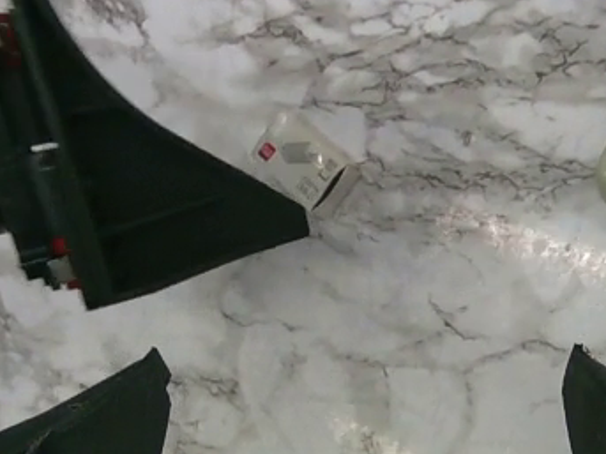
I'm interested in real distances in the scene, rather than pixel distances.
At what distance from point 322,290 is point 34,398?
9.00 inches

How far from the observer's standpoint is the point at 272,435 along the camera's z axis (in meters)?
0.351

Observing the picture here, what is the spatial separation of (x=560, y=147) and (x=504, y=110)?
3.4cm

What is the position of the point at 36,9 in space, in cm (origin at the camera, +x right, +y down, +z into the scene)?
(-7.7, -6.3, 21.8)

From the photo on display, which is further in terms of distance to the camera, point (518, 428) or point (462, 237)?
point (462, 237)

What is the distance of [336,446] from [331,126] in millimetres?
163

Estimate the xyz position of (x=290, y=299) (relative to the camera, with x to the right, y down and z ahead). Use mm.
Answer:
(-6, 38, 362)

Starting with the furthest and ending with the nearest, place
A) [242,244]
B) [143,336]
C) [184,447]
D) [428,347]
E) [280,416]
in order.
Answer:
[143,336]
[184,447]
[280,416]
[428,347]
[242,244]

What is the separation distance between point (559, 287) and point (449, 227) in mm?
59

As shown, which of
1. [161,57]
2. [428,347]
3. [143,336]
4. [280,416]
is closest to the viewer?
[428,347]

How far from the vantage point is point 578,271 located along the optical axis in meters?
0.279

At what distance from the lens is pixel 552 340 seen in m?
0.279

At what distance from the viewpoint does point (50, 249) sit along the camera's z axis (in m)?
0.251

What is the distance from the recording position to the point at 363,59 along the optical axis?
0.366 meters

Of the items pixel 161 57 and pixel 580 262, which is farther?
pixel 161 57

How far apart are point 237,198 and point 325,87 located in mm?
139

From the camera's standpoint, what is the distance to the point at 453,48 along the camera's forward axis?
33.6cm

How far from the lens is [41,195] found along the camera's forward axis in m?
0.245

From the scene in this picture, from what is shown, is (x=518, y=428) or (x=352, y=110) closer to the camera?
(x=518, y=428)

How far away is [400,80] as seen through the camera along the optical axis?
1.150ft

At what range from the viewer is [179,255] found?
254mm

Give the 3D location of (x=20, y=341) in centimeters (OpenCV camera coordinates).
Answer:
(-18.7, 7.7, 48.4)

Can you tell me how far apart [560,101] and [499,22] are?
0.053 metres
